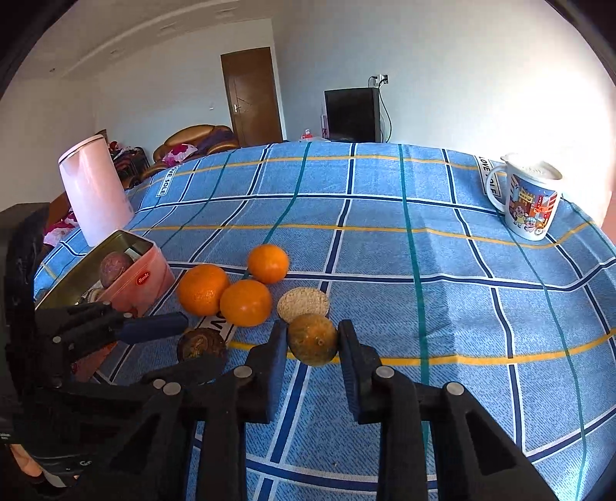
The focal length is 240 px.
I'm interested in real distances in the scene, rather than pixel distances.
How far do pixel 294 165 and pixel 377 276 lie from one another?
24.9cm

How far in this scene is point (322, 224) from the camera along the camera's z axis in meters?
0.271

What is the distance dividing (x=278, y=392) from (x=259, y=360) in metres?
0.015

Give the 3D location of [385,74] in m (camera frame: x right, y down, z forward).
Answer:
(0.506, -1.293, 1.151)

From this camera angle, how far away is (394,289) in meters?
0.183

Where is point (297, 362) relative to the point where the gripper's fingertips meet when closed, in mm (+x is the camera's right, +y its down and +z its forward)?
(-10, 28, 19)

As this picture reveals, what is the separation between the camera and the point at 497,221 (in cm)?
25.2

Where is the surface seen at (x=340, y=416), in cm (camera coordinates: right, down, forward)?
(1.7, 8.7, 11.6)

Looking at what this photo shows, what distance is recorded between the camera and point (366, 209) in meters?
0.291

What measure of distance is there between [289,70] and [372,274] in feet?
12.619

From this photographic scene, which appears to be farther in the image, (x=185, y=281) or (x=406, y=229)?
(x=406, y=229)

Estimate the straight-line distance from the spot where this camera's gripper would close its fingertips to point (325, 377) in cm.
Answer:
3.6

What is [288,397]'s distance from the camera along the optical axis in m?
0.130

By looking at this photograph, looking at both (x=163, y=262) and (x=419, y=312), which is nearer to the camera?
(x=419, y=312)

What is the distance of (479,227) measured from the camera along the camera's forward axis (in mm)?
241

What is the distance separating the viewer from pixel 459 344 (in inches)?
5.21

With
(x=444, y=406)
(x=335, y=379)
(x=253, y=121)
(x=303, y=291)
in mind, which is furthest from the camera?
(x=253, y=121)

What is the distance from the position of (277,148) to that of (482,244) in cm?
35.2

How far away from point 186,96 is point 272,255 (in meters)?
4.356

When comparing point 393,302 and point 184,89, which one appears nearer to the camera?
point 393,302

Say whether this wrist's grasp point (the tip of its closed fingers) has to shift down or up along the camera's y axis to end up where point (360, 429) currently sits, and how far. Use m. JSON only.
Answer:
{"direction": "down", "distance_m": 0.055}

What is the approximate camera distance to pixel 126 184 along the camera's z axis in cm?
265.0

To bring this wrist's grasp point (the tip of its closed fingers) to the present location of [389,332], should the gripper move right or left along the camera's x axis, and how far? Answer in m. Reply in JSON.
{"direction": "right", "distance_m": 0.054}

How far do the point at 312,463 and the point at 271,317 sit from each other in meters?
0.112

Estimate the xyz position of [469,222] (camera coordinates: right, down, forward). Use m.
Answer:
(0.205, -0.055, 0.253)

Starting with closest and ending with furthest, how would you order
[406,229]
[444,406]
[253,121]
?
[444,406], [406,229], [253,121]

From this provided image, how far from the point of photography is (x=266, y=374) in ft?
0.252
